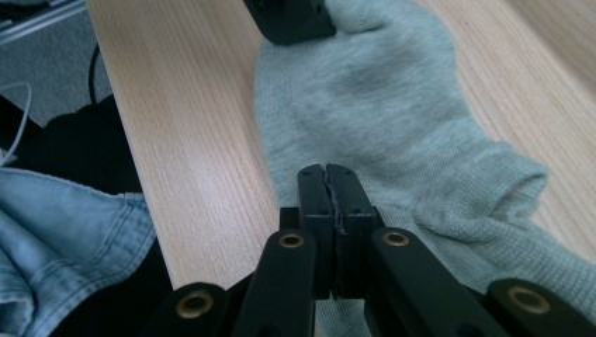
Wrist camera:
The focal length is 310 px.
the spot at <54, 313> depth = 16 centimeters
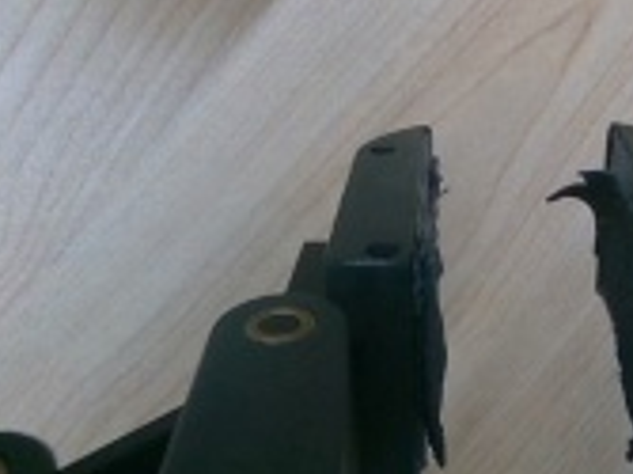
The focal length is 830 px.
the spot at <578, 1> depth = 15 centimeters
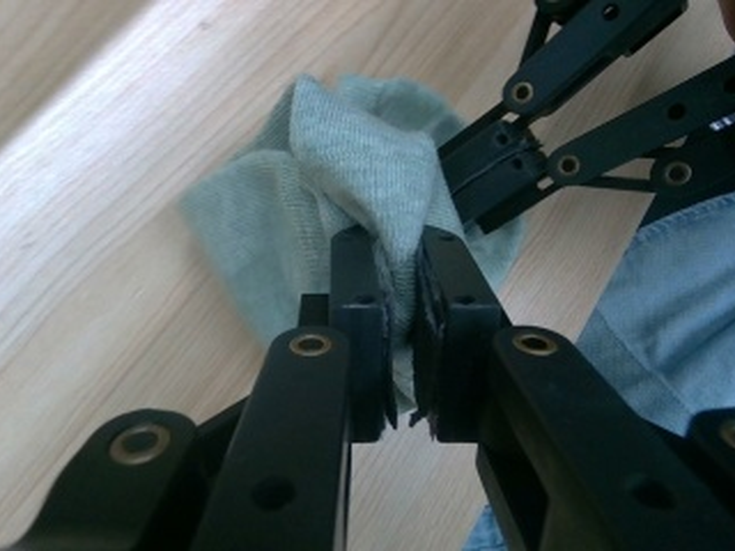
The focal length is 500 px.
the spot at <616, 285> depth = 27 centimeters
